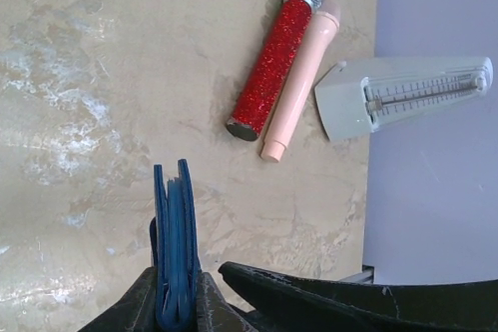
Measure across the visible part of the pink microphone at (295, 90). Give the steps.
Actual span ≈ 23.0 cm
Edges: (265, 159), (333, 3)
Apparent span = √((333 − 265)² + (159 − 3)²) = 170 px
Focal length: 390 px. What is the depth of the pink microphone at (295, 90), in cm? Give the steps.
Depth = focal length × actual span ÷ apparent span = 390 × 23.0 ÷ 170 = 52.8 cm
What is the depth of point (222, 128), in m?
0.454
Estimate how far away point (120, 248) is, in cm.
37.9
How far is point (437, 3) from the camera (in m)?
0.621
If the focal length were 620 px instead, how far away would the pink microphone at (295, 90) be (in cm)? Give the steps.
Depth = focal length × actual span ÷ apparent span = 620 × 23.0 ÷ 170 = 83.9 cm
